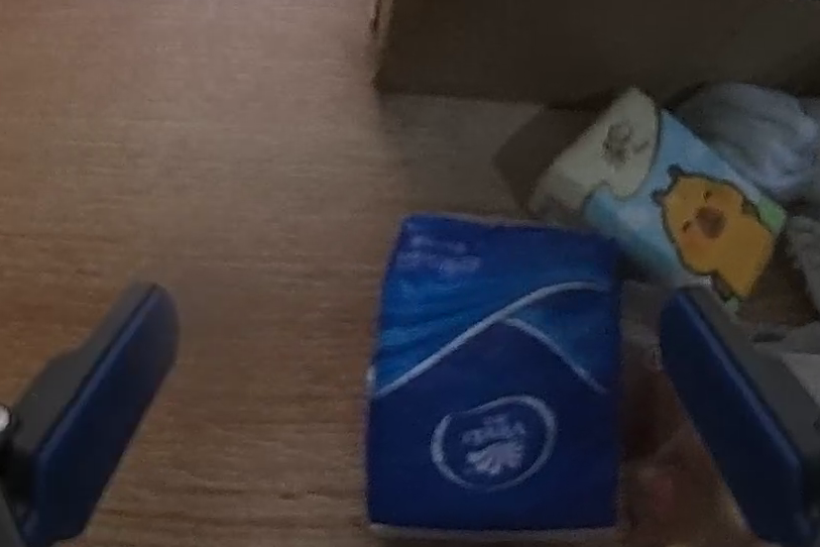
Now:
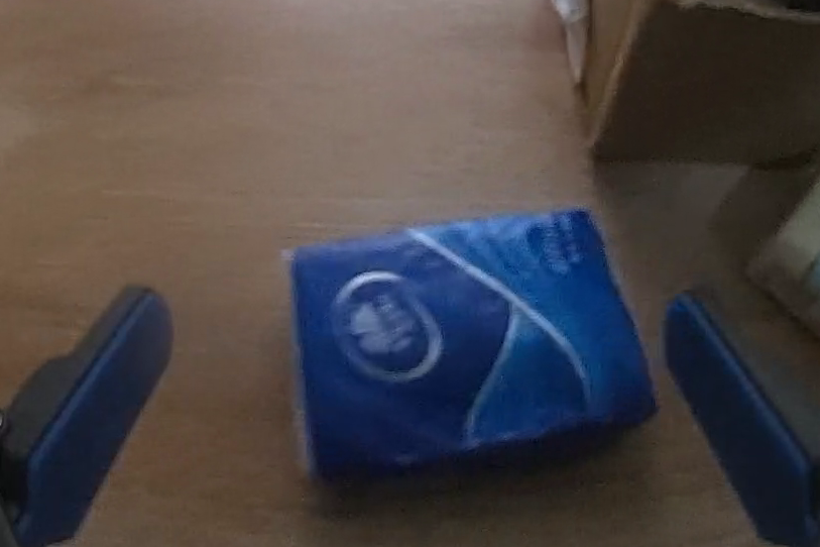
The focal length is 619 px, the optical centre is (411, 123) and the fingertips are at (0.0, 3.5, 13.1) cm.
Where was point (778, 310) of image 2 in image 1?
[559, 243]
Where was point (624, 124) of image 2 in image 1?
[404, 57]
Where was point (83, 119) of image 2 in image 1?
out of view
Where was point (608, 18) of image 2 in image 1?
out of view
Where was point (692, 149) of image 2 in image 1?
[482, 87]
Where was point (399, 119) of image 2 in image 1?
[194, 50]
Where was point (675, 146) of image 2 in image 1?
[464, 83]
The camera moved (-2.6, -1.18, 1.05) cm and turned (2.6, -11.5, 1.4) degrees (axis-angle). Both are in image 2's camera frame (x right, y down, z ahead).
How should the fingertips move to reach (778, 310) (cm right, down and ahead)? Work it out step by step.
In image 1: (559, 243)
Lens distortion: too large to triangulate
Depth ≈ 14.3 cm
Right of the camera ≈ 10.1 cm
Down from the camera ≈ 5.1 cm
From the fingertips = (right, down, depth) - fingertips = (10.1, 5.1, 14.3) - (0.0, 3.5, 13.1) = (10.1, 1.6, 1.2) cm
Would the fingertips close on that exact spot? no
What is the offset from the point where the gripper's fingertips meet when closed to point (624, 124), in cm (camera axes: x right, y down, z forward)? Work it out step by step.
In image 1: (404, 57)
Lens distortion: too large to triangulate
Depth ≈ 15.9 cm
Right of the camera ≈ 5.7 cm
Down from the camera ≈ 0.0 cm
From the fingertips = (right, down, depth) - fingertips = (5.7, 0.0, 15.9) - (0.0, 3.5, 13.1) = (5.7, -3.5, 2.8) cm
Would the fingertips close on that exact spot? no
